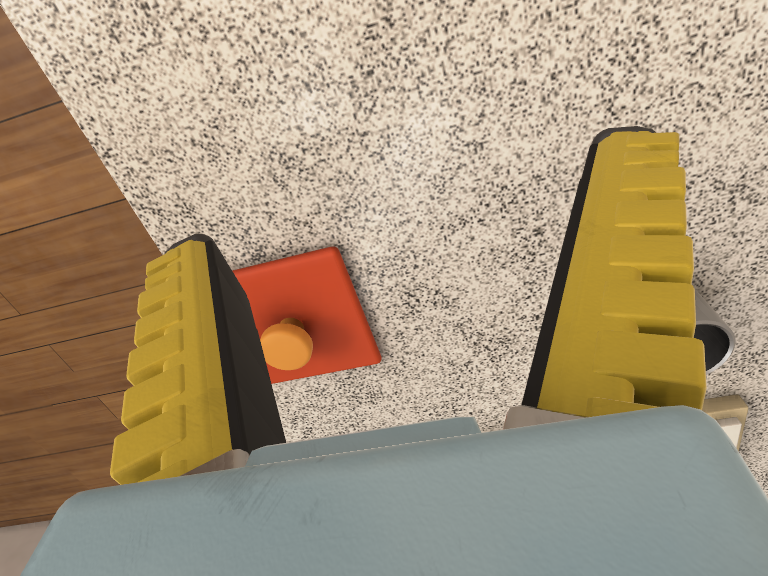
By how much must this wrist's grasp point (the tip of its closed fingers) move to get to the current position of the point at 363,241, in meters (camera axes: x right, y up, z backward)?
(-0.020, 0.019, -0.235)

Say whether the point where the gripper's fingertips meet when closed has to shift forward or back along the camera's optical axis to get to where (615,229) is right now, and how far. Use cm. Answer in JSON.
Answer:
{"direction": "back", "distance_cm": 5.2}

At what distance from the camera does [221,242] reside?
37.8 centimetres

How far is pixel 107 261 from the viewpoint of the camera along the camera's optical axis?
1.474 meters

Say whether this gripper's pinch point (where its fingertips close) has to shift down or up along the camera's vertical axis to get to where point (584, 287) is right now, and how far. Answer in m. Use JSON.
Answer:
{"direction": "down", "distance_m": 0.018}

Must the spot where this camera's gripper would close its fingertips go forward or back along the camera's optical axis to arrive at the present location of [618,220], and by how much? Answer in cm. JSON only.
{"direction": "back", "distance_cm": 5.1}

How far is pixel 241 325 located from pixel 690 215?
0.361 m

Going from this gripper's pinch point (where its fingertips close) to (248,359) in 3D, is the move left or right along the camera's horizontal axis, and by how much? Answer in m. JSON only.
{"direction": "left", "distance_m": 0.035}

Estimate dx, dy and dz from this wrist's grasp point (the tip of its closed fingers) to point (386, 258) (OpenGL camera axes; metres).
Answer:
(-0.002, 0.006, -0.244)

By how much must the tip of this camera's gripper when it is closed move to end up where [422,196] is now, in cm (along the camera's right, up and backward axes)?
(2.5, 5.0, -21.1)

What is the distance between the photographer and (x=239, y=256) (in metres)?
0.386

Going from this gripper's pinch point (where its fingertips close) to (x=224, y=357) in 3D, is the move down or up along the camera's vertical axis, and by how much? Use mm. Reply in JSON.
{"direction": "down", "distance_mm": 32}

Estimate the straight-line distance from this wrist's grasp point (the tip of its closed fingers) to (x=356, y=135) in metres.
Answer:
0.207

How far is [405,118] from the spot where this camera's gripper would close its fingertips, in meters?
0.204

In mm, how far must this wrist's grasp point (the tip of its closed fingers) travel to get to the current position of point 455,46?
206

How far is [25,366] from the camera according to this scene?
175.8 cm

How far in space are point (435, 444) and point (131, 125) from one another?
354 mm

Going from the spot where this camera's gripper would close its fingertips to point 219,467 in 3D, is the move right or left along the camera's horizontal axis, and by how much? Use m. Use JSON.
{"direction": "left", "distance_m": 0.028}

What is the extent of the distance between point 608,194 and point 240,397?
0.083m

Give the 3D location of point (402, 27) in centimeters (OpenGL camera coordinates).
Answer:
(1.1, 15.9, -28.7)
